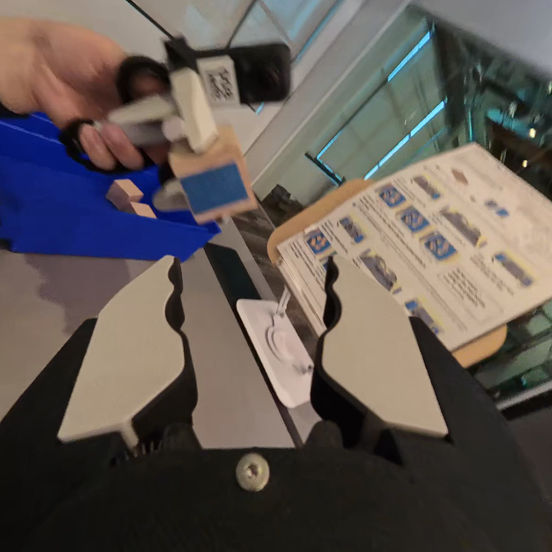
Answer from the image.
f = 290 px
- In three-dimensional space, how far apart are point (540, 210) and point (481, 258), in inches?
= 5.9
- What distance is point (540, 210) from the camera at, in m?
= 0.488
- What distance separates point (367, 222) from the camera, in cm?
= 49.8
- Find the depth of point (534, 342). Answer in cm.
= 476.8
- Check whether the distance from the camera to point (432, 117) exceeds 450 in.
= no
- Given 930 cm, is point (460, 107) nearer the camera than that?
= yes
